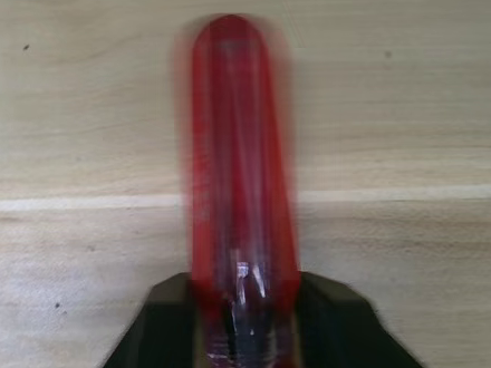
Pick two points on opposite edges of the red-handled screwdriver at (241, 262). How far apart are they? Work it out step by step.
Physical size ~ 2.2 cm
Opposite edges: (192, 264), (295, 260)
Size in the image = sqrt((295 - 192)**2 + (264 - 260)**2) = 103 px
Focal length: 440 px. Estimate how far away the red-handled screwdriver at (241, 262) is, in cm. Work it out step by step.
Distance = focal length * physical size / size in the image = 440 * 2.2 / 103 = 9.4 cm
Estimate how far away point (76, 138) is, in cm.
11.4
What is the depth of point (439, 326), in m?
0.104
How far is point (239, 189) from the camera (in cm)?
9.2
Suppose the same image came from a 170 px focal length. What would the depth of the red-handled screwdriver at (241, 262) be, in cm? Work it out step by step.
Distance = focal length * physical size / size in the image = 170 * 2.2 / 103 = 3.6 cm
